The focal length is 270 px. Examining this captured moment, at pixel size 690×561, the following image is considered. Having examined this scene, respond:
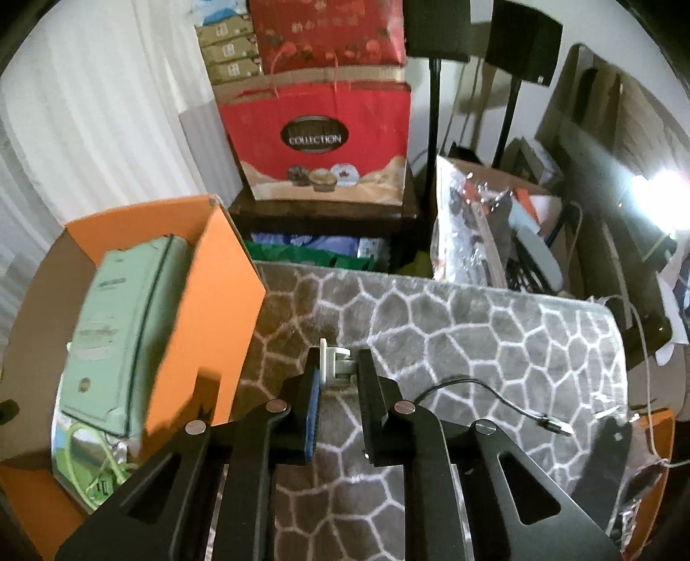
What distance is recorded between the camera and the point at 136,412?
0.281ft

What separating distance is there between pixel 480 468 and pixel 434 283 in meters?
0.157

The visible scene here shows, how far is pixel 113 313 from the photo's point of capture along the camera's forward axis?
10.7 centimetres

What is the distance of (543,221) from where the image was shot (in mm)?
448

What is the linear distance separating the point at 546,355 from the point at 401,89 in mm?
402

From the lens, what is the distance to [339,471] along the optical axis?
0.131 m

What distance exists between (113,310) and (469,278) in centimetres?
43.3

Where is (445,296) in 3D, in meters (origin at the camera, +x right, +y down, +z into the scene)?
(0.080, 0.008, 0.188)

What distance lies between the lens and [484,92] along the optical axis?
0.580 metres

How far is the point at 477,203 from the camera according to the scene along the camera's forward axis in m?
0.474

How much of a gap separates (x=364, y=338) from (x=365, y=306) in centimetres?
2.4

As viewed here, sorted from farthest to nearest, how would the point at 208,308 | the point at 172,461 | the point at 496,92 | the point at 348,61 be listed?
the point at 496,92
the point at 348,61
the point at 208,308
the point at 172,461

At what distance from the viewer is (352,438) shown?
14.2 centimetres

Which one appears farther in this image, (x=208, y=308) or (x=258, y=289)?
(x=258, y=289)

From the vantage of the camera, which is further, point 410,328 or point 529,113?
point 529,113

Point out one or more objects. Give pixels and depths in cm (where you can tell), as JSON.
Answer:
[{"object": "small white plug adapter", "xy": [330, 360], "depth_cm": 12.1}, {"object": "red gift bag", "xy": [323, 142], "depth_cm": 41.5}, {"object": "orange box", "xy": [203, 310], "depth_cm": 11.2}, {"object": "black cable", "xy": [487, 388]}, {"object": "grey patterned blanket", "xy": [453, 328], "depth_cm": 17.5}]

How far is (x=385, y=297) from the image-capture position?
7.54 inches

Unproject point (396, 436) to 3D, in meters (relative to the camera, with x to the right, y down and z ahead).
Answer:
(0.017, 0.045, 0.069)
